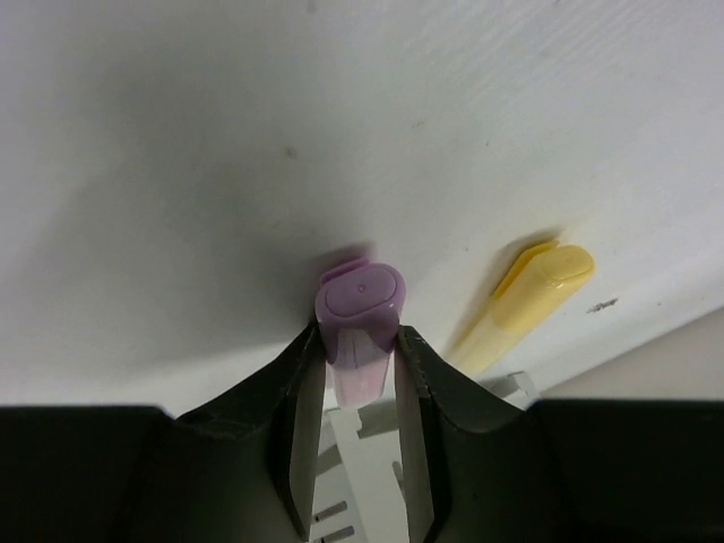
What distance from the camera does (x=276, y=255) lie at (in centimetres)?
10.3

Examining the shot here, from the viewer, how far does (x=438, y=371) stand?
0.319ft

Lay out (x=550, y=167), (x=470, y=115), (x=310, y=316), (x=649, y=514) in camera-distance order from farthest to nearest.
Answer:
1. (x=310, y=316)
2. (x=550, y=167)
3. (x=470, y=115)
4. (x=649, y=514)

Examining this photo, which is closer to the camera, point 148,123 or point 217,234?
point 148,123

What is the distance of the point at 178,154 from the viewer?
7.1 centimetres

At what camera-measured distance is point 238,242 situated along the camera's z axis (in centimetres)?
9.5

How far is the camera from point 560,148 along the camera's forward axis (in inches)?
4.18

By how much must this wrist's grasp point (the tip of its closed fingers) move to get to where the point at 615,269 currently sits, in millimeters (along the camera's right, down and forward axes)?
(121, -21, 59)

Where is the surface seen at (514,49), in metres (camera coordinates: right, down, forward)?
(0.027, -0.038, 0.076)

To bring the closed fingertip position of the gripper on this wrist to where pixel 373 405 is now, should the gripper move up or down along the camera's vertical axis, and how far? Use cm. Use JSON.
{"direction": "down", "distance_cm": 6.0}

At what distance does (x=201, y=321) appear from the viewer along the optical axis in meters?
0.12

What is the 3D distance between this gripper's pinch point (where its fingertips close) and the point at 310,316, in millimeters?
20

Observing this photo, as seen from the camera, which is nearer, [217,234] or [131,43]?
[131,43]

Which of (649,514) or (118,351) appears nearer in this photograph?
(649,514)

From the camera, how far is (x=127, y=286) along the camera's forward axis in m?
0.10

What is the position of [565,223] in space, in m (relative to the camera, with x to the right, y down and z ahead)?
(0.067, -0.015, 0.143)

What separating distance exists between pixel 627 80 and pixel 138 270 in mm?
110

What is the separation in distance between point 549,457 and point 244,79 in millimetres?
60

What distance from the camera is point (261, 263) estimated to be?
0.10 meters

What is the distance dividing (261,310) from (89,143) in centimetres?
6.8

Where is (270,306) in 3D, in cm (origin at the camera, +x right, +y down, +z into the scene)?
(-2.4, 1.0, 12.3)

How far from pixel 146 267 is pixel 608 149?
0.376ft

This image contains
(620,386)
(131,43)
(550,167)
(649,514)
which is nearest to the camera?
(649,514)

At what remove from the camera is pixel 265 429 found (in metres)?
0.06

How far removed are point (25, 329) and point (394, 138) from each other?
88mm

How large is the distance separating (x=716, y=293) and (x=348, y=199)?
398 mm

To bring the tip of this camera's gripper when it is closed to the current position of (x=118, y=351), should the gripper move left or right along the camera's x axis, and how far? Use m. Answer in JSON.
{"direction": "left", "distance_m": 0.063}
